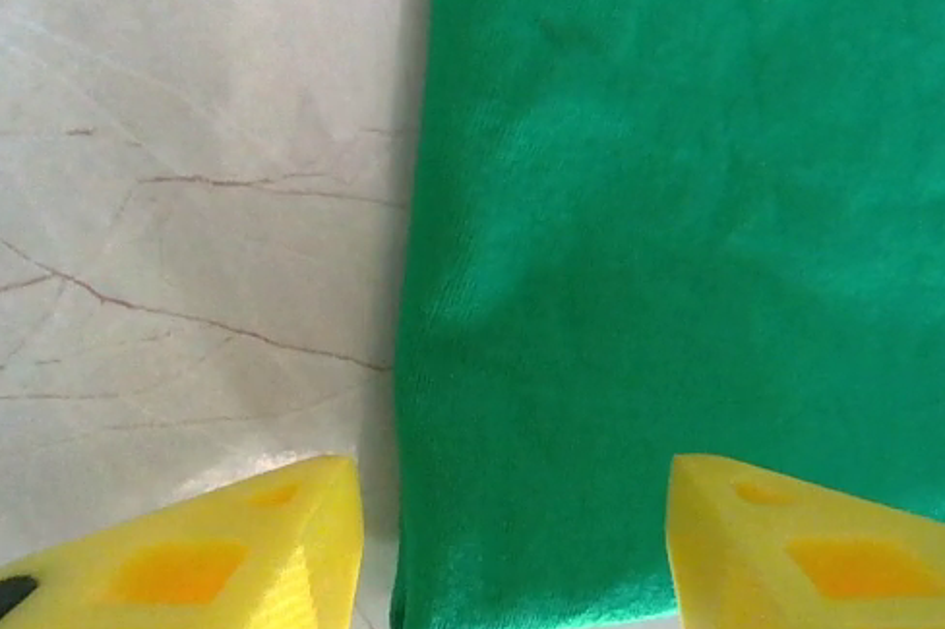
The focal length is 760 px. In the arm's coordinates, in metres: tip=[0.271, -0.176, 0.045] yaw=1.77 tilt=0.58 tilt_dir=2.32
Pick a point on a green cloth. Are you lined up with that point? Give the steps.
Green cloth: at (779, 175)
Spot straight below the gripper: (440, 425)
Gap right in the picture ≈ 0.066 m
Gap up in the picture ≈ 0.033 m
Picture right, in the arm's axes = (cos(yaw), sin(yaw)) = (cos(1.77), sin(1.77)) = (-0.198, 0.980)
Picture up, in the arm's axes = (-sin(yaw), cos(yaw)) = (-0.980, -0.198)
Move = gap right · picture right + gap up · picture up = 0.066 · (-0.198, 0.980) + 0.033 · (-0.980, -0.198) = (-0.045, 0.058) m
New position = tip + move = (0.271, -0.176) + (-0.045, 0.058) = (0.226, -0.118) m
Length of the move = √((-0.045)² + 0.058²) = 0.073 m
Lined up (within 0.02 m)? 0.073 ≥ 0.02, so no
